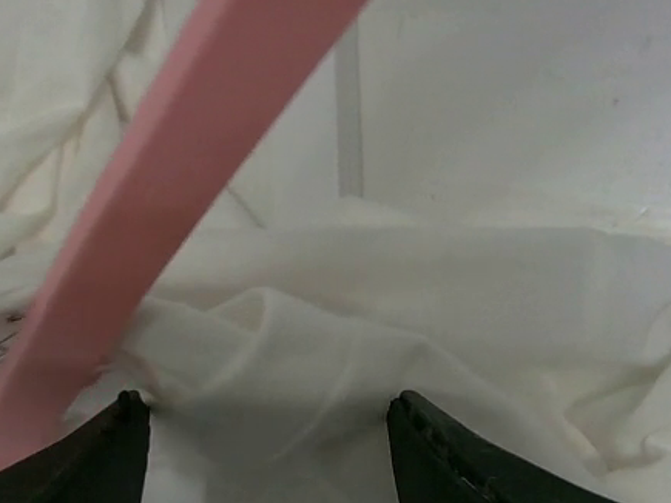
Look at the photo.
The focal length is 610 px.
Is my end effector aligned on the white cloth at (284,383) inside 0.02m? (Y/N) Y
